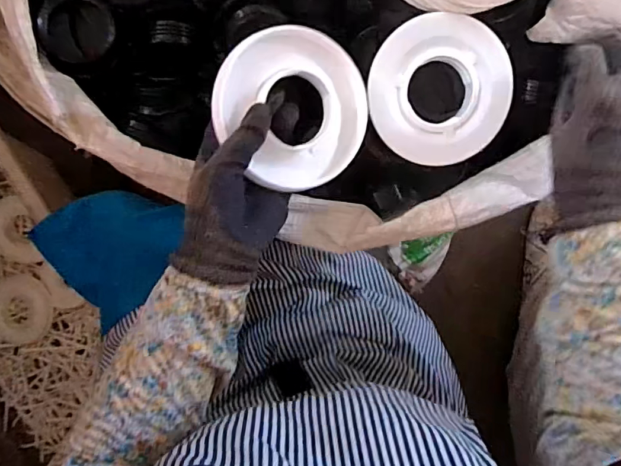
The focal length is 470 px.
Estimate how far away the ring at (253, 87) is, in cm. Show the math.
Edges: (289, 25), (289, 192)
Real size ≈ 13.8 cm
Size in pixels = 192 - 25 = 167 px
Depth = focal length * real size / size in pixels = 470 * 13.8 / 167 = 38.8 cm
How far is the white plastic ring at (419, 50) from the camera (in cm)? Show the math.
Edges: (440, 12), (440, 167)
Real size ≈ 14.1 cm
Size in pixels = 167 - 12 = 155 px
Depth = focal length * real size / size in pixels = 470 * 14.1 / 155 = 42.8 cm
